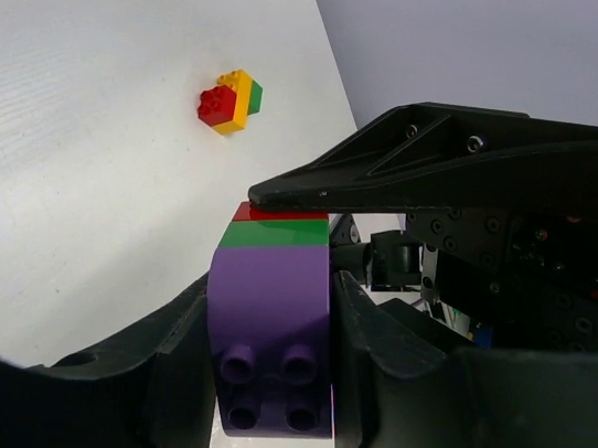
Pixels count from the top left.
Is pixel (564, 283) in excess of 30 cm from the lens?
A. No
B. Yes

A

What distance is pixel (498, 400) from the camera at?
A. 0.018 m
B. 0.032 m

B

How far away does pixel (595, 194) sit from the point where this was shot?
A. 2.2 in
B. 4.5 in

B

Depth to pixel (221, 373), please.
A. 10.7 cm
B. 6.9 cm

A

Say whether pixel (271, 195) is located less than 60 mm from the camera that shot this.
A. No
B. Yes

A

